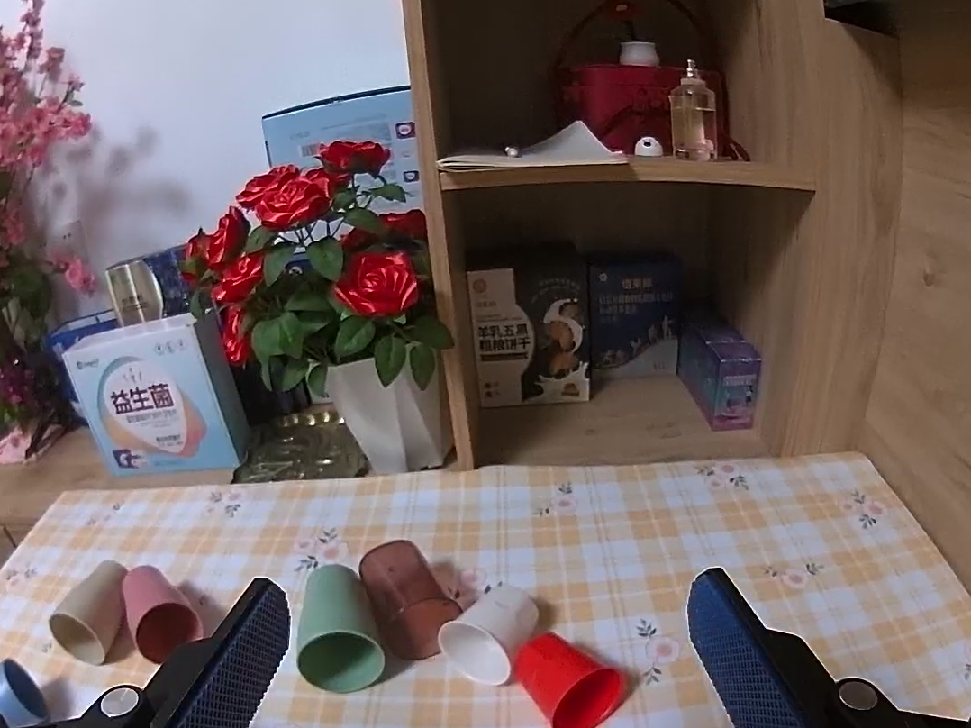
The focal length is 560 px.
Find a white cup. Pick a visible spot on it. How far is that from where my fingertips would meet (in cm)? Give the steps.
Where the fingertips would meet: at (487, 592), depth: about 12.9 cm
White cup: at (485, 640), depth: about 42.9 cm
Ahead = object depth - fingertip depth = 42.9 - 12.9 = 30.0 cm
Right of the fingertips: about 0.1 cm
Down from the fingertips: about 12.5 cm
Total distance = sqrt(ahead^2 + right^2 + down^2) = sqrt(30.0^2 + 0.1^2 + 12.5^2) = 32.5 cm
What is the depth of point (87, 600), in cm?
43.8
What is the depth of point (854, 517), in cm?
53.6
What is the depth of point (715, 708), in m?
0.372
